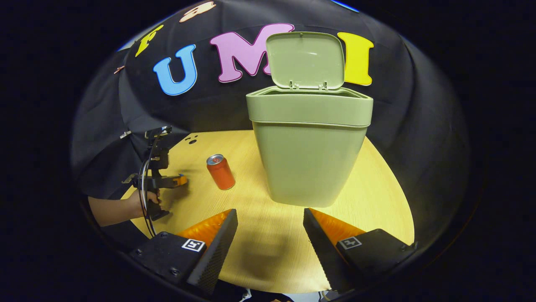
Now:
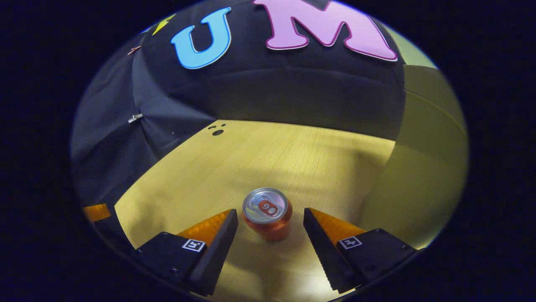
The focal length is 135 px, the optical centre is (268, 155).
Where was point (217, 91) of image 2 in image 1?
[189, 112]
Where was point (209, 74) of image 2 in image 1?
[183, 100]
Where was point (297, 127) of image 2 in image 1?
[245, 131]
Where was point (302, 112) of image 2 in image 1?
[245, 121]
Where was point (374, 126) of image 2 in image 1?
hidden
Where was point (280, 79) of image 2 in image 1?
[228, 102]
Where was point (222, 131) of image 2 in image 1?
[195, 140]
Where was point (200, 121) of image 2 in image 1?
[178, 135]
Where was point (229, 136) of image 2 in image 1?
[201, 143]
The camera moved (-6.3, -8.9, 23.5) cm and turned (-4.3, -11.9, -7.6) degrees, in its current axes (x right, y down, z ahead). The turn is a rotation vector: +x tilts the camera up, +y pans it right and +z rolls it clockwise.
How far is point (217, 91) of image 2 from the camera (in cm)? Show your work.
Match in image 1: (189, 112)
Lens distortion: too large to triangulate
Estimated depth ≈ 45.4 cm
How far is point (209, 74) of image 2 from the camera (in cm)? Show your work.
Match in image 1: (183, 100)
Lens distortion: too large to triangulate
Estimated depth ≈ 39.3 cm
